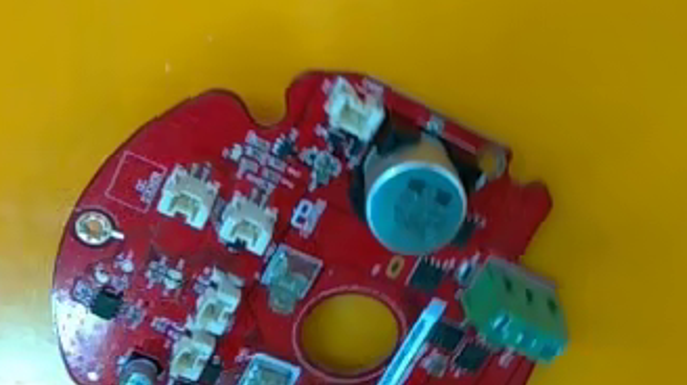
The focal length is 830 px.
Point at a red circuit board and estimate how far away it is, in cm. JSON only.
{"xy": [158, 275], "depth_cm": 14.8}
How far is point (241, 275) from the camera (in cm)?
14.8
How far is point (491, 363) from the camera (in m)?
0.163
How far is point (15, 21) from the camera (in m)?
0.146
